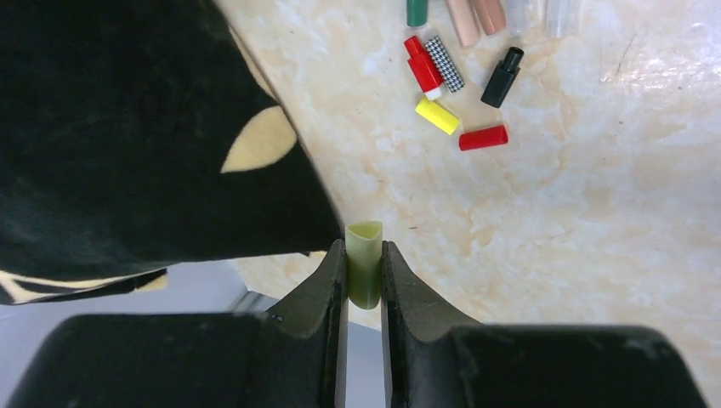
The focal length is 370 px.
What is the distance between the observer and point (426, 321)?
7.1 centimetres

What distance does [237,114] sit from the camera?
296mm

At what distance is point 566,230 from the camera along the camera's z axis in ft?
0.87

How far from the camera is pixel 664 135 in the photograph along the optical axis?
0.644 feet

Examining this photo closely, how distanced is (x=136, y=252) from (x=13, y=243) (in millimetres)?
79

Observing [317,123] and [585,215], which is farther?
[317,123]

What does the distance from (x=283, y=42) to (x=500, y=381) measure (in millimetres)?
293

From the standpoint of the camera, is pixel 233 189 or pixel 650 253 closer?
pixel 650 253

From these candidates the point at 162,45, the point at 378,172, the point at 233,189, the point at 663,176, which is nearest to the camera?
the point at 663,176

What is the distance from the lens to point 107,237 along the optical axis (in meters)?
0.27

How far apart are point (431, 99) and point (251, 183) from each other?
6.32 inches

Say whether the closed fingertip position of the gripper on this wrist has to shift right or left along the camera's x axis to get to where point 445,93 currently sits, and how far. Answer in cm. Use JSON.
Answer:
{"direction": "right", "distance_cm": 5.2}

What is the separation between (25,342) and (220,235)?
0.35m

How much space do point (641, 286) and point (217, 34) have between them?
1.199ft

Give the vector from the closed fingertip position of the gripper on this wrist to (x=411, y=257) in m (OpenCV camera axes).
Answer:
(0.046, 0.035, 0.224)

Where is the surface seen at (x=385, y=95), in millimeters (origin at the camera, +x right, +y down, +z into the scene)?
(14, -78, 265)

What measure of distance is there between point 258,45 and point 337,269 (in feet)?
0.82

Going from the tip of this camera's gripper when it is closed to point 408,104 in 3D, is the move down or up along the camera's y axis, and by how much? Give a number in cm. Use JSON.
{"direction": "up", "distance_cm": 9.0}

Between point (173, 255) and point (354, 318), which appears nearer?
point (173, 255)

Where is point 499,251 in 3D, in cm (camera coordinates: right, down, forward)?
(11.2, 4.0, 30.9)

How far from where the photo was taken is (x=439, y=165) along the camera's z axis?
0.28 m

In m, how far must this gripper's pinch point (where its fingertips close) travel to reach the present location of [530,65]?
0.15

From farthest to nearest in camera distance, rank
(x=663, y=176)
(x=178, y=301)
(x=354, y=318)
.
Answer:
(x=178, y=301) → (x=354, y=318) → (x=663, y=176)

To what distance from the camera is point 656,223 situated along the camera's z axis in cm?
22.9

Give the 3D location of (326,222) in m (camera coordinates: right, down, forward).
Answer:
(-0.040, 0.018, 0.364)

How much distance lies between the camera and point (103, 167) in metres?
0.25

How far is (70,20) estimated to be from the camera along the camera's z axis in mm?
219
